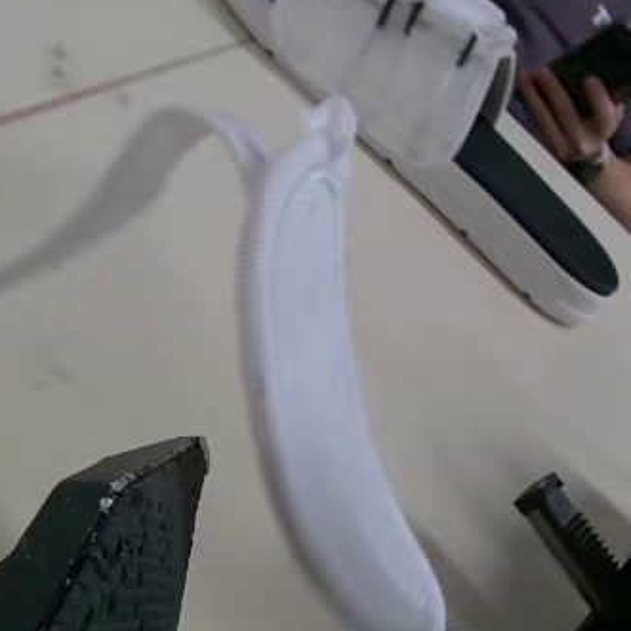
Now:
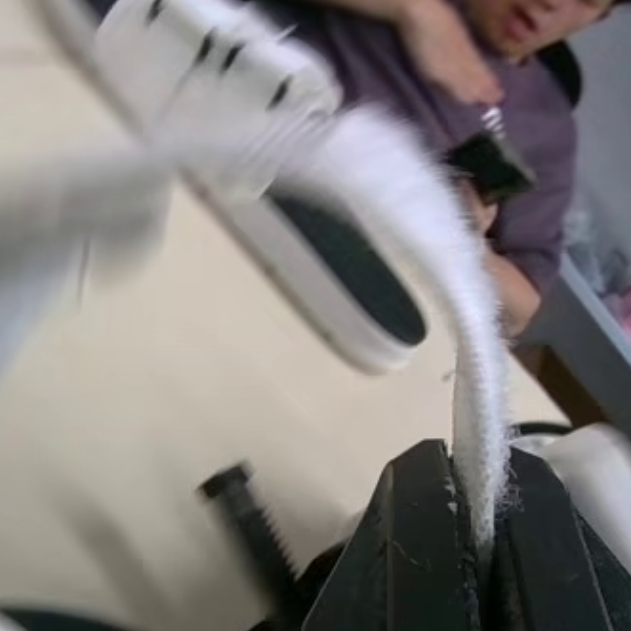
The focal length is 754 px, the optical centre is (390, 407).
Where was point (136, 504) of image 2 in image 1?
[434, 510]
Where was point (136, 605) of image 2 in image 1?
[460, 607]
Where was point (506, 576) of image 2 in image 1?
on the gripper
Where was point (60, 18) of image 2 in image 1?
[231, 1]
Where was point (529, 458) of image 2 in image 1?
on the gripper
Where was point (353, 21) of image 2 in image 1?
out of view
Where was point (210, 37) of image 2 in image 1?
out of view
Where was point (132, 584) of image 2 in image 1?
[454, 591]
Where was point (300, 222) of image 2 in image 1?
[488, 179]
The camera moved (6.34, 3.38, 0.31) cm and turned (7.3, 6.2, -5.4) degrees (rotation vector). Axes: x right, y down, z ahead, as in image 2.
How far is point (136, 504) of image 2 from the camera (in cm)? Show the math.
Match in image 1: (434, 510)
Lens distortion: small
Without the rotation = (434, 510) rotated by (-7.3, -6.2, 5.4) degrees = (338, 610)
Parallax in x = 338 - 136 = 202 px
Pixels from centre = 338 - 390 = -52 px
Depth = (focal length × move right - pixels from centre × move ahead) / parallax = (754 × 6.34 - (-52) × 0.31) / 202 = (4780.36 - (-16.12)) / 202 = 4796.48 / 202 = 23.7 cm
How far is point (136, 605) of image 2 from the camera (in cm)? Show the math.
Match in image 1: (460, 607)
Lens distortion: small
Without the rotation = (460, 607) rotated by (-7.3, -6.2, 5.4) degrees = (355, 715)
Parallax in x = 355 - 136 = 219 px
Pixels from centre = 355 - 390 = -35 px
Depth = (focal length × move right - pixels from centre × move ahead) / parallax = (754 × 6.34 - (-35) × 0.31) / 219 = (4780.36 - (-10.85)) / 219 = 4791.21 / 219 = 21.9 cm
